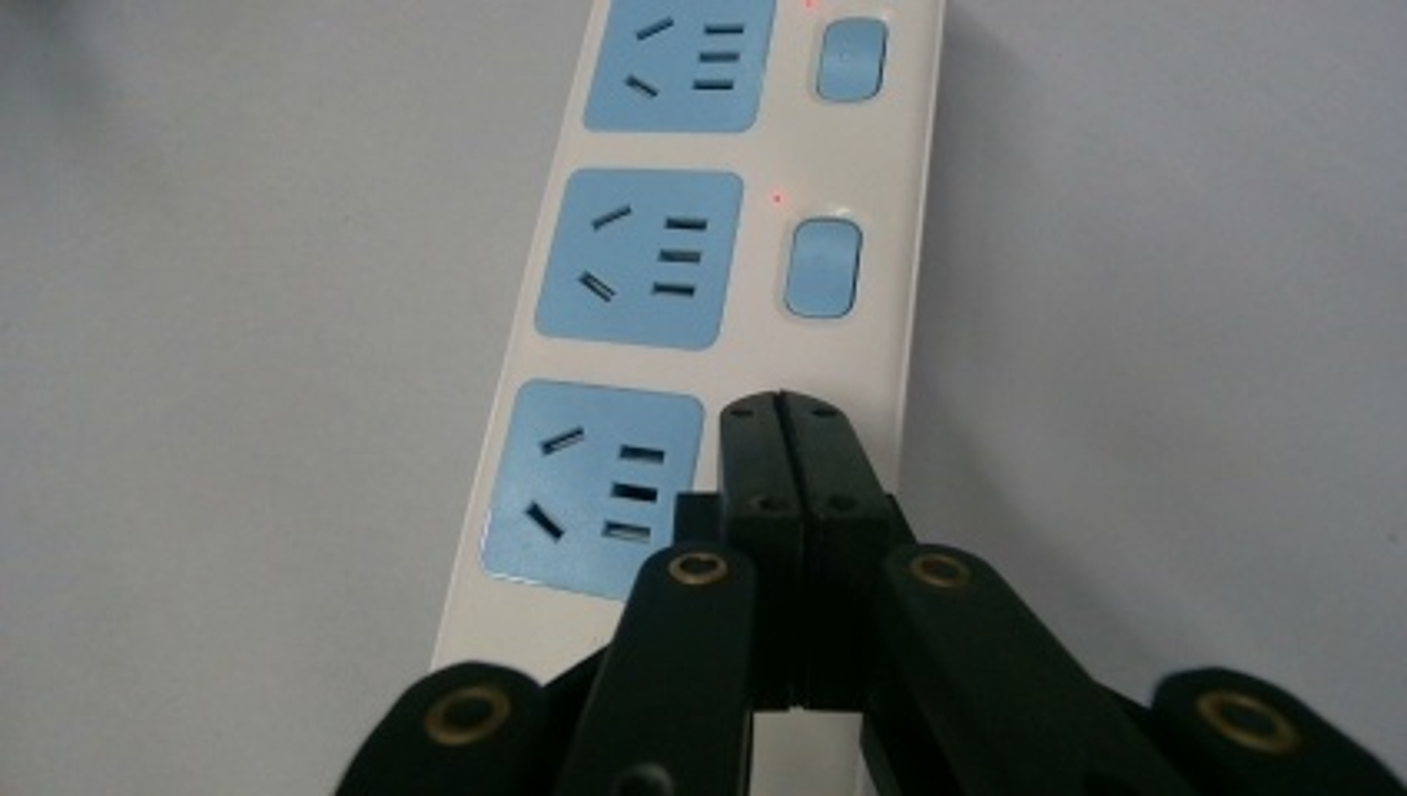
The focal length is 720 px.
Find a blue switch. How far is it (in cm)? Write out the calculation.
Pixel: (824, 273)
Edges: (792, 264), (855, 272)
Span in the image = √((855 − 792)² + (272 − 264)²) = 64 px
Physical span ≈ 1.0 cm
Depth = focal length × physical span / span in the image = 720 × 1.0 / 64 = 11.2 cm
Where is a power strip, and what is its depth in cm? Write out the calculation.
Pixel: (721, 273)
Edges: (521, 294), (903, 382)
Span in the image = √((903 − 521)² + (382 − 294)²) = 392 px
Physical span ≈ 6.9 cm
Depth = focal length × physical span / span in the image = 720 × 6.9 / 392 = 12.7 cm
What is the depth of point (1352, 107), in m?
0.14
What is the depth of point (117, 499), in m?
0.18
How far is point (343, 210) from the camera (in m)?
0.19
